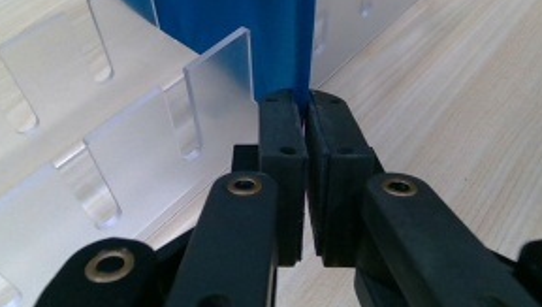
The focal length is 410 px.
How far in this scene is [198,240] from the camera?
0.207 feet

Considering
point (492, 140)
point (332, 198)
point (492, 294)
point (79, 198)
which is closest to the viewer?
point (492, 294)

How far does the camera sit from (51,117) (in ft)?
0.59

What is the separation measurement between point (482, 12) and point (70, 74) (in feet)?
0.77

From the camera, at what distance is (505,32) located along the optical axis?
23.2 centimetres

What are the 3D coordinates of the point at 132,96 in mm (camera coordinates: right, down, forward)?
(-71, -29, 208)

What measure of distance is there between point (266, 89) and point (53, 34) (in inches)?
3.48

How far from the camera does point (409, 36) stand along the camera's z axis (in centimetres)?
23.5

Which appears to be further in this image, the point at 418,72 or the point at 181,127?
the point at 418,72

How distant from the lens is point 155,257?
2.50 inches

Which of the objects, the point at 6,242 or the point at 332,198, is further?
the point at 6,242

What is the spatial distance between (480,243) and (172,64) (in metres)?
0.19

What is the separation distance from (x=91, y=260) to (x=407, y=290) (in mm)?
47

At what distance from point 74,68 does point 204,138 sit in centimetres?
6.8

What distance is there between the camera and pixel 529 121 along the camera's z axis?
0.639 ft

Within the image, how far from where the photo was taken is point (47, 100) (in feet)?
0.57

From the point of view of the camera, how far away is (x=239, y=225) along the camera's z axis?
0.07 m

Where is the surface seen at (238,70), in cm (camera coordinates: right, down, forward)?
(-1.3, -3.2, 15.5)

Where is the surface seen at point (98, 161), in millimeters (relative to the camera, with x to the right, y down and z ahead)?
(-53, 2, 125)

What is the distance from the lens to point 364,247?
0.08 meters

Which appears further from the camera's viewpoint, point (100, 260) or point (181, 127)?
point (181, 127)

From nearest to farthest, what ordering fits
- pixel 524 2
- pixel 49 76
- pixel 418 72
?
pixel 49 76, pixel 418 72, pixel 524 2

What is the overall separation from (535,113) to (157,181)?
0.18 m
